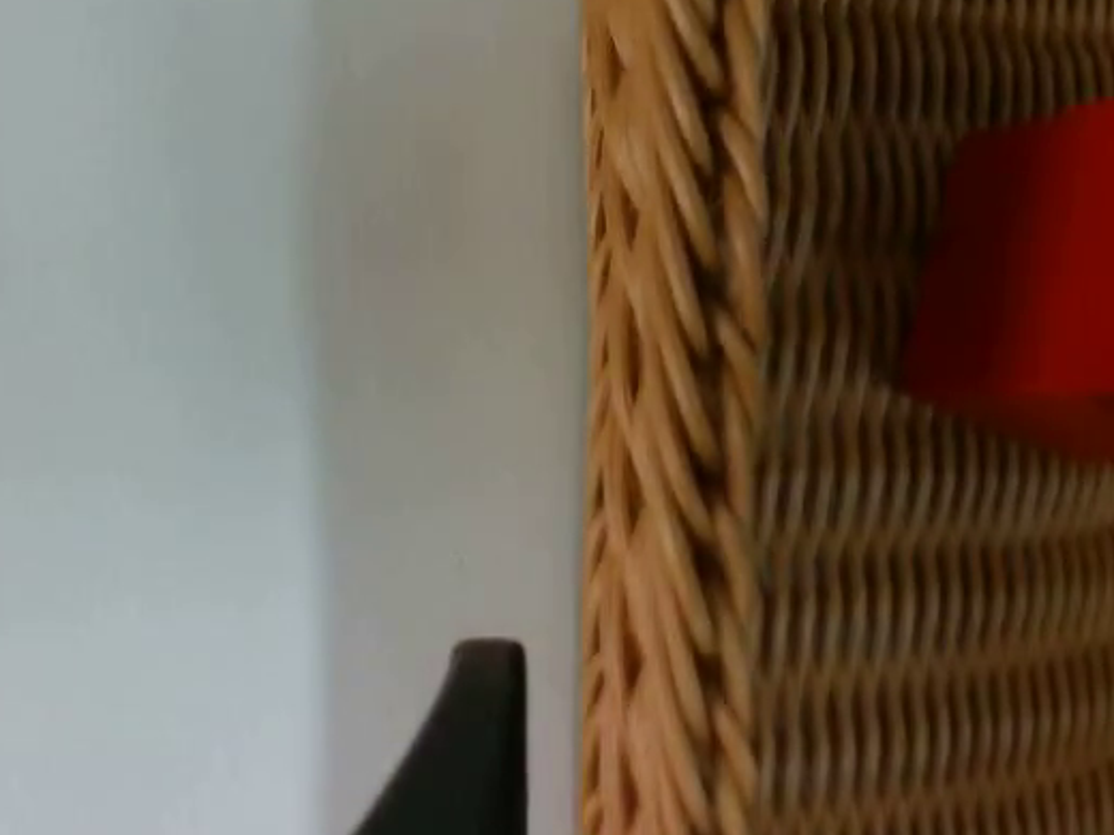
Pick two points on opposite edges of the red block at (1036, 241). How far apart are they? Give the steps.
True size ≈ 5.5 cm
Edges: (1036, 123), (1036, 439)
Apparent size = 439 − 123 = 316 px
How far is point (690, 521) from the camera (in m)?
0.154
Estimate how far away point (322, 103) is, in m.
0.204
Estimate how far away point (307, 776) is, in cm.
20.9
